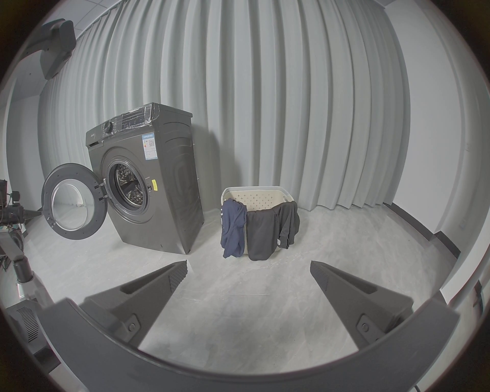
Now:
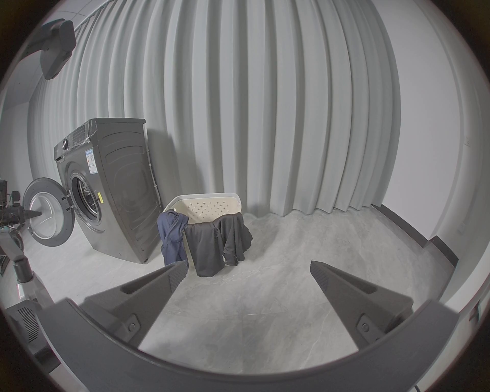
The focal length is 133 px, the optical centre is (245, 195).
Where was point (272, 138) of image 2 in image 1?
[305, 140]
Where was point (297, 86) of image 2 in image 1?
[328, 97]
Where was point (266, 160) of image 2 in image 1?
[300, 159]
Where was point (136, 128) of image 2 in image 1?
[186, 120]
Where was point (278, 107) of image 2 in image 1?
[311, 113]
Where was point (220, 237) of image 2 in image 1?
[277, 223]
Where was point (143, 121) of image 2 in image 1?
[191, 115]
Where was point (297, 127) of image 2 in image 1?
[327, 132]
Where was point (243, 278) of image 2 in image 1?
[289, 262]
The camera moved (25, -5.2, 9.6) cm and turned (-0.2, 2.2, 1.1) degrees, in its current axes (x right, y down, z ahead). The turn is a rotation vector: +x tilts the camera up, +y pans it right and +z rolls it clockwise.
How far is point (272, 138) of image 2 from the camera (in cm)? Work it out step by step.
In image 1: (305, 140)
Lens distortion: too large to triangulate
Estimated depth ≈ 89.7 cm
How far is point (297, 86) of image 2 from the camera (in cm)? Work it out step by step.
In image 1: (328, 97)
Lens distortion: too large to triangulate
Estimated depth ≈ 70.0 cm
